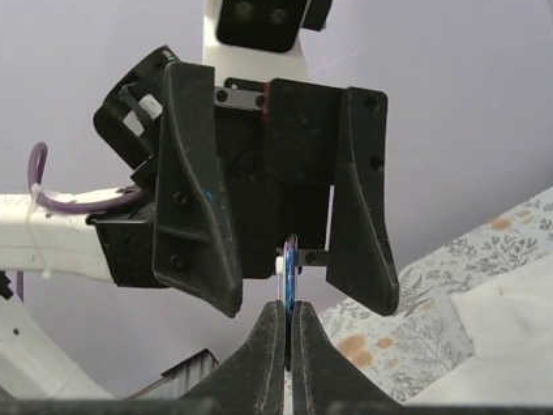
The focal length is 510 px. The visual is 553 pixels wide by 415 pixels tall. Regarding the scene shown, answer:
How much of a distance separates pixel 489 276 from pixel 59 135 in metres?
0.632

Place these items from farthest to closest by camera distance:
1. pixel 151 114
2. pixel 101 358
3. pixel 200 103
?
pixel 101 358 → pixel 151 114 → pixel 200 103

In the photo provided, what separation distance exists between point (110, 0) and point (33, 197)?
40.4cm

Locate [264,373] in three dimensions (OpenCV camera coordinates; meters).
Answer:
(-0.002, 0.030, 0.089)

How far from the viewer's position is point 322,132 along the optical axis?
0.872 ft

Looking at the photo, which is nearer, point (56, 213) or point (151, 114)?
point (151, 114)

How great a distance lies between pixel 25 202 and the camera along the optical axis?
40.0 cm

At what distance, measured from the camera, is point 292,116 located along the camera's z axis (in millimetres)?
261

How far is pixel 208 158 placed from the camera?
21.7 centimetres

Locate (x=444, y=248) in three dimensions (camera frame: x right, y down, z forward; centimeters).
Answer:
(26.5, 6.5, 79.8)

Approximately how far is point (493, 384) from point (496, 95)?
0.472 meters

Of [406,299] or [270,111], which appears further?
[406,299]

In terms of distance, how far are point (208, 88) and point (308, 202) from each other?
0.079 meters

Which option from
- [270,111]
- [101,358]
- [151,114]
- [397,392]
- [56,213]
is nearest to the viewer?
[270,111]

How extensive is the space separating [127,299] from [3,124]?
1.055ft

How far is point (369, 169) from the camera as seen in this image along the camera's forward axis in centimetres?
24.1

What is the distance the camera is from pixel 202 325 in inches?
34.74

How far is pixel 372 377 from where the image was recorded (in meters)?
0.626

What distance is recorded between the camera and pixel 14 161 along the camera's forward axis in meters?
0.750

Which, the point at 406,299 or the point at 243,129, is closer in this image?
the point at 243,129

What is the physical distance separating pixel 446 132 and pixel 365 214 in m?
0.647

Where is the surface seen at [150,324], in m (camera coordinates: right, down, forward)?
(-0.215, 0.200, 0.871)

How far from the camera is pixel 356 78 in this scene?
77.4 centimetres
